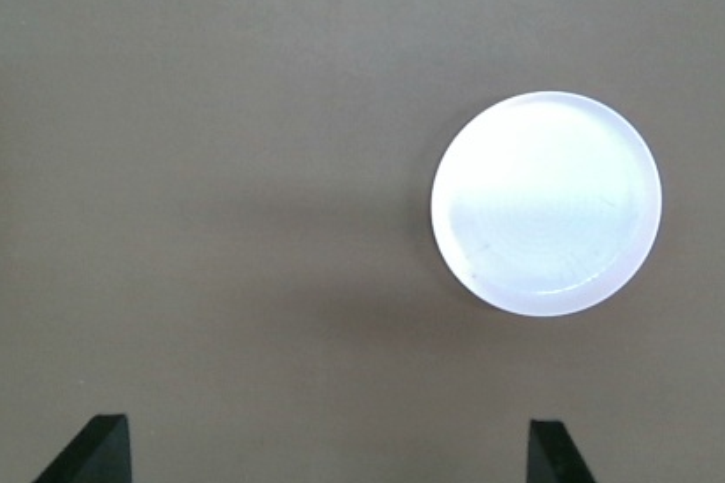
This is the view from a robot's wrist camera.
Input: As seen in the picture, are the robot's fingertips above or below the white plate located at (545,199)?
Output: The robot's fingertips appear below the white plate located at (545,199) in the picture.
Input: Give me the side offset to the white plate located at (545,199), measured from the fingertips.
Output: Just about 15.1 cm right.
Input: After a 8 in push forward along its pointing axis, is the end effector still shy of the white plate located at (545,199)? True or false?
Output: true
